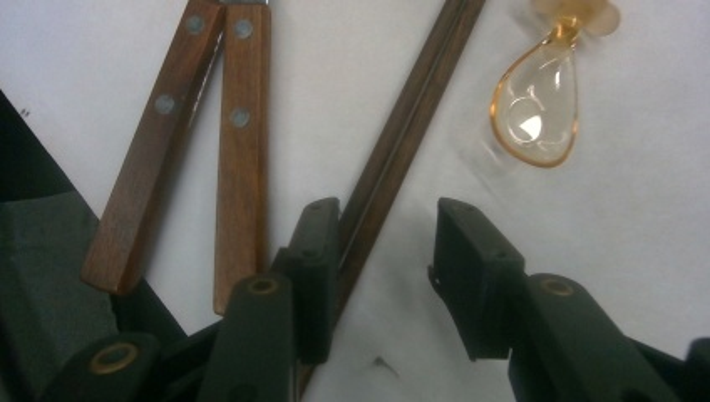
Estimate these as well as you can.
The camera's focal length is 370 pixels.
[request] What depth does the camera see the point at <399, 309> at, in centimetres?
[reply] About 11.9 centimetres.
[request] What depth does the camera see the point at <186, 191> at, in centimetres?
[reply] About 12.2 centimetres.
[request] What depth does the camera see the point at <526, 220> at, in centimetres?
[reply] About 11.8 centimetres.
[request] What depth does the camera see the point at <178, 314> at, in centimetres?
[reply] About 12.1 centimetres.
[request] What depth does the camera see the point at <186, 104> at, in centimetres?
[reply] About 11.3 centimetres.
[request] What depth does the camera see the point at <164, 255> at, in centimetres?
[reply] About 12.1 centimetres.
